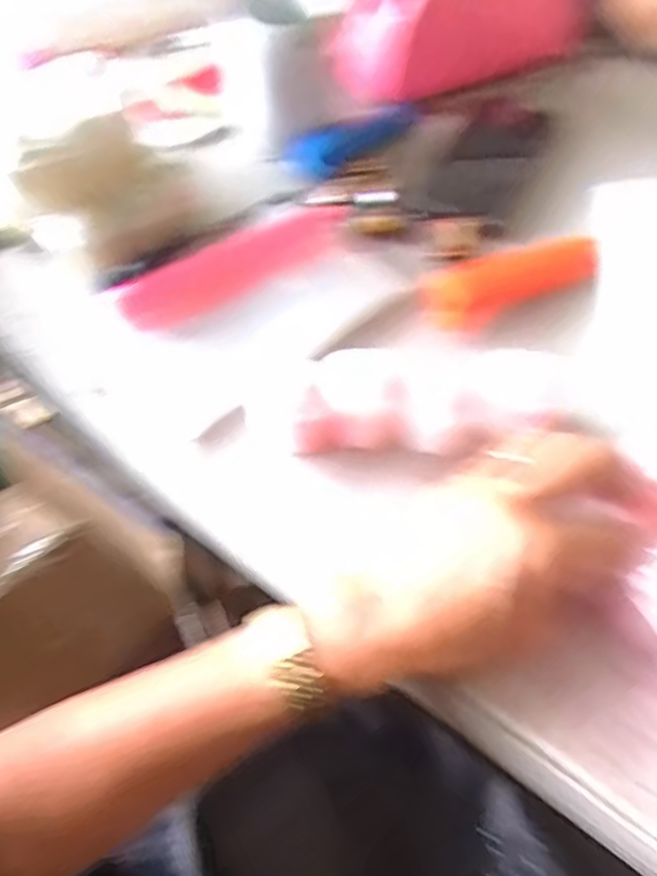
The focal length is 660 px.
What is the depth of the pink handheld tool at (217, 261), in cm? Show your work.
Edges: (124, 318), (346, 214)
Actual size across the line of sight ≈ 15.8 cm
Size in pixels = √((346 − 124)² + (318 − 214)²) = 245 px
Distance = focal length × actual size ÷ size in pixels = 660 × 15.8 ÷ 245 = 42.6 cm
